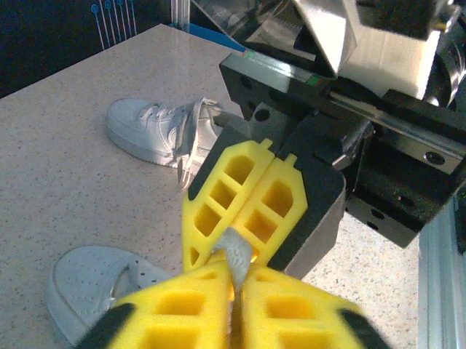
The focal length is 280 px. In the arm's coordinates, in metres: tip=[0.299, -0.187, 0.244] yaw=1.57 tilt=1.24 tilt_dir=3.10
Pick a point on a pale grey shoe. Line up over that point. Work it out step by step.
Pale grey shoe: pixel (91, 276)
Going straight down, the gripper lands: below the picture
Gap right in the picture ≈ -0.110 m
Gap up in the picture ≈ 0.067 m
Picture right, in the arm's axes = (cos(yaw), sin(yaw)) = (cos(1.57), sin(1.57)) = (0.001, 1.000)
Picture up, in the arm's axes = (-sin(yaw), cos(yaw)) = (-1.000, 0.001)
Move = gap right × picture right + gap up × picture up = -0.110 × (0.001, 1.000) + 0.067 × (-1.000, 0.001) = (-0.067, -0.110) m
Goal = tip + move = (0.299, -0.187) + (-0.067, -0.110) = (0.232, -0.297) m
Length of the move = √((-0.067)² + (-0.110)²) = 0.129 m
Already lined up (within 0.02 m)? 0.129 ≥ 0.02, so no
